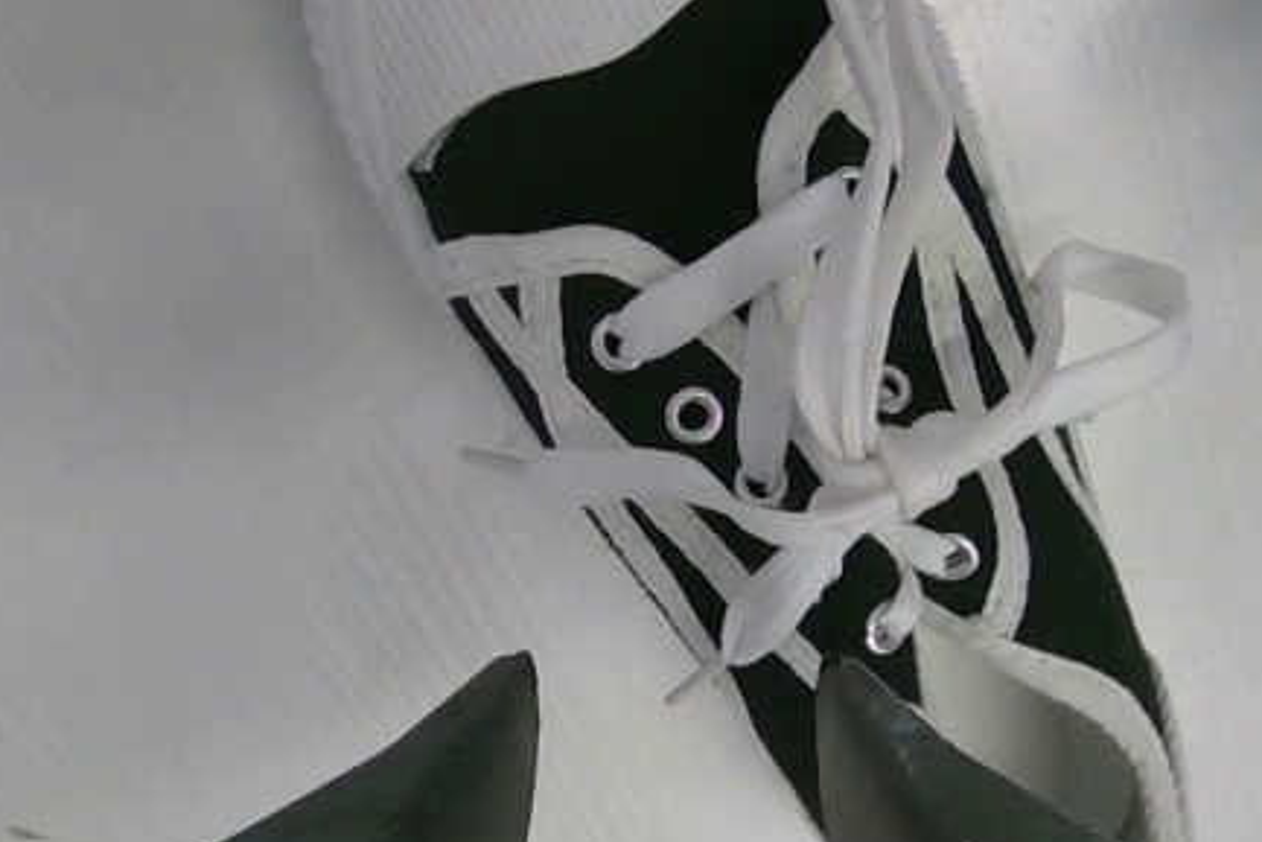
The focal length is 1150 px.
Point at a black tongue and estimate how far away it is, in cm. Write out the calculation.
Pixel: (642, 141)
Endpoints: (608, 66), (706, 251)
Apparent size = sqrt((706 - 608)**2 + (251 - 66)**2) = 209 px
True size ~ 3.0 cm
Distance from the camera = focal length * true size / apparent size = 1150 * 3.0 / 209 = 16.5 cm
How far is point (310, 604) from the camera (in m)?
0.23
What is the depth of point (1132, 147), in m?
0.22
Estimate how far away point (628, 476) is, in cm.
17.6
